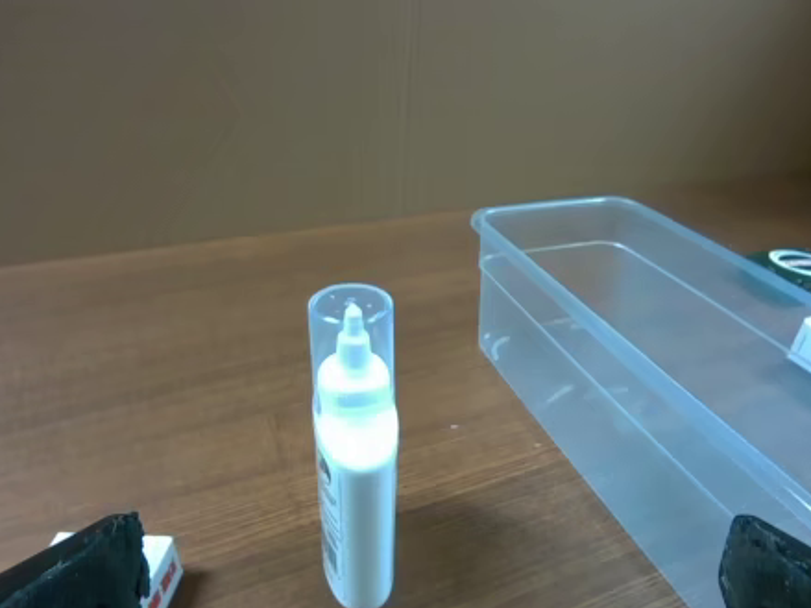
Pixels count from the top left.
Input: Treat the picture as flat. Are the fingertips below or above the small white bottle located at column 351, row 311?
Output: below
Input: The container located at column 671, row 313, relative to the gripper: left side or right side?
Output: right
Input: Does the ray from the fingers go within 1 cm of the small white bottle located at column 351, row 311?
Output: nope
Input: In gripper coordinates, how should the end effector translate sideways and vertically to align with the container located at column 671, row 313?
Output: right 16.2 cm; down 9.6 cm
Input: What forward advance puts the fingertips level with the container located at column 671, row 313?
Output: about 30.6 cm
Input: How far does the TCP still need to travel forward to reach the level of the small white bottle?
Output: about 11.5 cm
